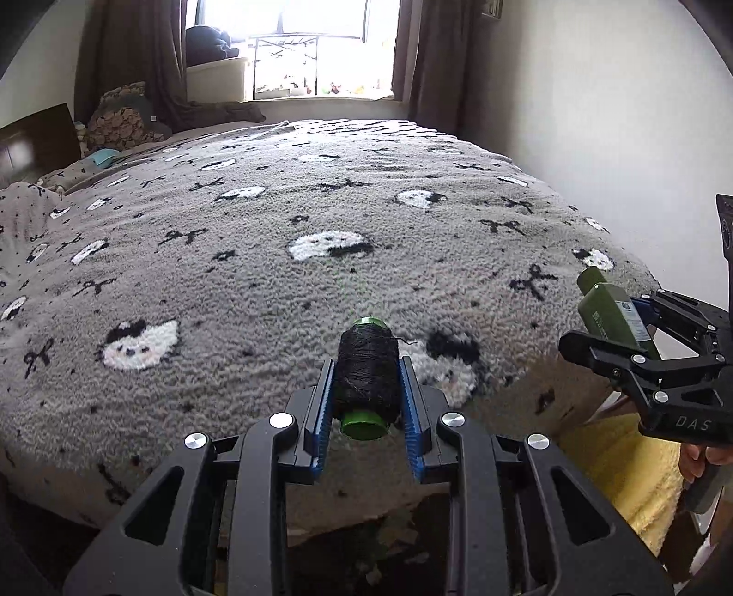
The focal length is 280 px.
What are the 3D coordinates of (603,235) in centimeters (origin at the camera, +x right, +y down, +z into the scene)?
(50.8, -13.3, 44.1)

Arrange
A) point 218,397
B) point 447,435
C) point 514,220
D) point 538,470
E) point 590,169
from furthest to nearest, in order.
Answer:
point 590,169, point 514,220, point 218,397, point 447,435, point 538,470

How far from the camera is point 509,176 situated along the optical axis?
24.92 inches

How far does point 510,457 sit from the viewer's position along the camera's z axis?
2.45 inches

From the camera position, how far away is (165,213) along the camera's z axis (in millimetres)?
396

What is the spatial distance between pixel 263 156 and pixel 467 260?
0.56 metres

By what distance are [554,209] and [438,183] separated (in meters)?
0.28

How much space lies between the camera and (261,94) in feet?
4.56

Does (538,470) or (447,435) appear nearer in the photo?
(538,470)

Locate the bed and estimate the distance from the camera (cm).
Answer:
(257, 284), 26.5 cm

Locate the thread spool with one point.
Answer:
(366, 374)

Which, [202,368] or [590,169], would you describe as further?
[590,169]

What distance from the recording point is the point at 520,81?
115.2 cm

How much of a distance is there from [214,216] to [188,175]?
305 millimetres

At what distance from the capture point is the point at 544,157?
123.4cm

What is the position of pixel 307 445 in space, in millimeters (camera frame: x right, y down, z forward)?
(-17, 42, 72)

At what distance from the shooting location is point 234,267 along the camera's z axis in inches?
11.12

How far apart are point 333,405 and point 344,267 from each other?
0.692 feet

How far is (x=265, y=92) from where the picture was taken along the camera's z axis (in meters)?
1.40
